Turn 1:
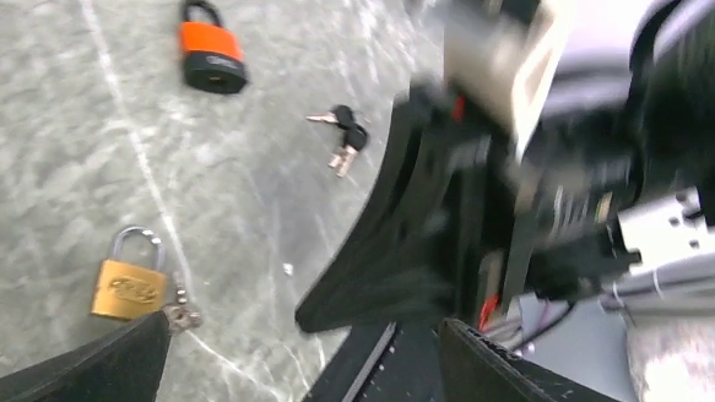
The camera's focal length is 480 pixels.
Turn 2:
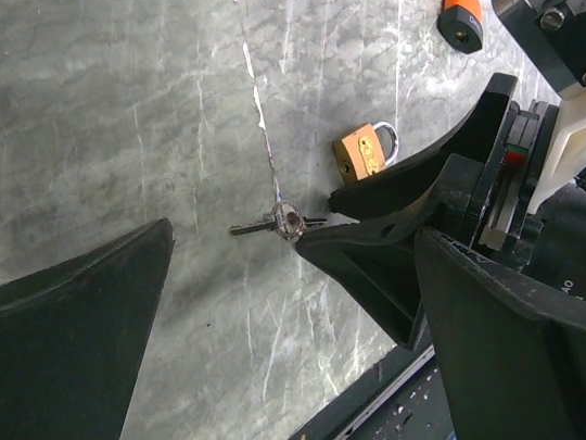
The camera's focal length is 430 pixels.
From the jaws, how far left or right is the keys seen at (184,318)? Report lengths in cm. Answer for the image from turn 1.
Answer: Left by 8.0 cm
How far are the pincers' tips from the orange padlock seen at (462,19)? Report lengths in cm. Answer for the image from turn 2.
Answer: 27.5 cm
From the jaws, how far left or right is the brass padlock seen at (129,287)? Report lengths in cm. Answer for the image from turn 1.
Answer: Left by 10.2 cm
